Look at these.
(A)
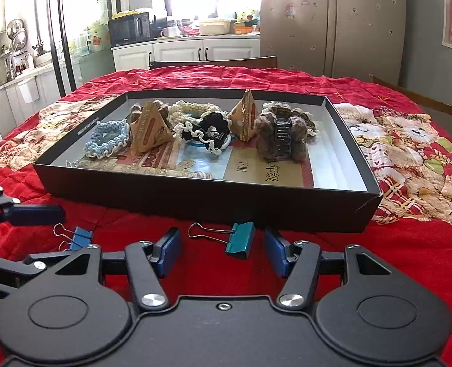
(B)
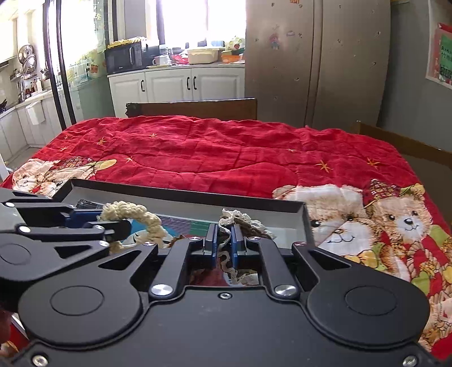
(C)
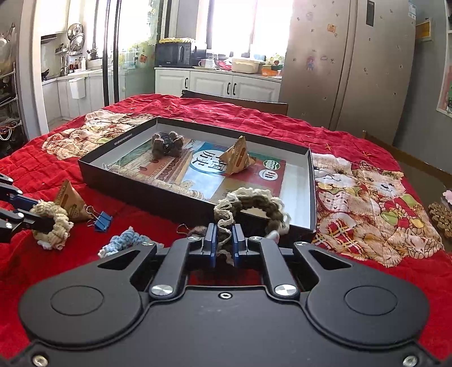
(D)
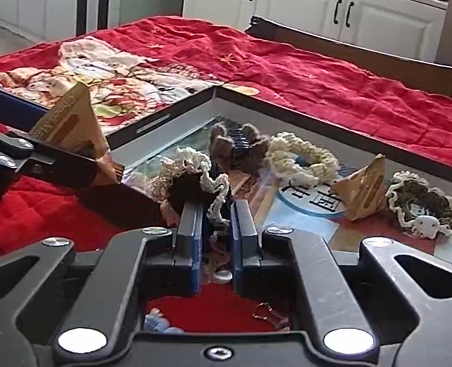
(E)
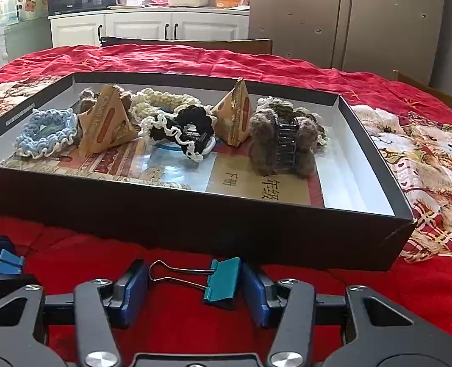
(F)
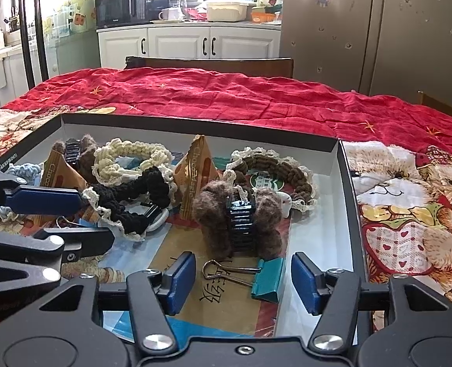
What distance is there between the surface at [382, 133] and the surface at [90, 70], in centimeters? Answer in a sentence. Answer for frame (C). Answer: The Euclidean distance from the surface at [382, 133] to the surface at [90, 70] measures 364.0 centimeters.
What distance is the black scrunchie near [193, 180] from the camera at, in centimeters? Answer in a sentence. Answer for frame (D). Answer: The picture puts the black scrunchie near [193, 180] at a depth of 13.4 centimeters.
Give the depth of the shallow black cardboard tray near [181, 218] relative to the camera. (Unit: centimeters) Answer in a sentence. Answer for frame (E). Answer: The camera sees the shallow black cardboard tray near [181, 218] at a depth of 16.0 centimeters.
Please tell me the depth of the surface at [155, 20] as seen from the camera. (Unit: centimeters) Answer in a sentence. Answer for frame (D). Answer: The distance from the camera to the surface at [155, 20] is 80.1 centimeters.
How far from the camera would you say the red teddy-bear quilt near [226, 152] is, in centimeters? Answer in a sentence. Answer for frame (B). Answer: The red teddy-bear quilt near [226, 152] lies at roughly 36.0 centimeters from the camera.
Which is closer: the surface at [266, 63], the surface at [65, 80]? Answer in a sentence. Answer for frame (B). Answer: Out of the surface at [266, 63] and the surface at [65, 80], closest to the camera is the surface at [266, 63].
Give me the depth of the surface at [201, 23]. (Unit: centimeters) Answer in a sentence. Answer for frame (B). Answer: Relative to the camera, the surface at [201, 23] sits at a depth of 163.4 centimeters.
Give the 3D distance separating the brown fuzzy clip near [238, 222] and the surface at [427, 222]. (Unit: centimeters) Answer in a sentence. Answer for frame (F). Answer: The straight-line distance between the brown fuzzy clip near [238, 222] and the surface at [427, 222] is 17.0 centimeters.
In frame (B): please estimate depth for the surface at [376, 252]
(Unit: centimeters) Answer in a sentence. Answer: The surface at [376, 252] has a depth from the camera of 18.5 centimeters.
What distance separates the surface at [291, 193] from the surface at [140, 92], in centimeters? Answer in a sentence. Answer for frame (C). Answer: The straight-line distance between the surface at [291, 193] and the surface at [140, 92] is 223.7 centimeters.
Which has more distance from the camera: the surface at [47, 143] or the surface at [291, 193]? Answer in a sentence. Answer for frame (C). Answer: Looking at the surface at [291, 193] and the surface at [47, 143], the one further back is the surface at [47, 143].
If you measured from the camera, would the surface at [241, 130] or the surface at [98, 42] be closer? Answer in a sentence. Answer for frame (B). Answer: Of the two, the surface at [241, 130] and the surface at [98, 42], the one nearest the camera is the surface at [241, 130].
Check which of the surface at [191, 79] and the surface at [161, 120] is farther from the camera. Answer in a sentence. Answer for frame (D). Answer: Of the surface at [191, 79] and the surface at [161, 120], the one farther from the camera is the surface at [191, 79].
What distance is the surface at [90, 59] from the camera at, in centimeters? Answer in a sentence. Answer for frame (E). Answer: In camera coordinates, the surface at [90, 59] has a depth of 50.7 centimeters.
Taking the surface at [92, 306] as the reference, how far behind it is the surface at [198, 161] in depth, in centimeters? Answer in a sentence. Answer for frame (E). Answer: The depth of the surface at [198, 161] exceeds that of the surface at [92, 306] by 16.0 centimeters.
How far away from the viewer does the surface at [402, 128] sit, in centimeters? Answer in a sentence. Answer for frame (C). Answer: The surface at [402, 128] has a depth from the camera of 106.3 centimeters.
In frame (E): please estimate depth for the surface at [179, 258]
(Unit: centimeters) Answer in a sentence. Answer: The range from the camera to the surface at [179, 258] is 17.0 centimeters.
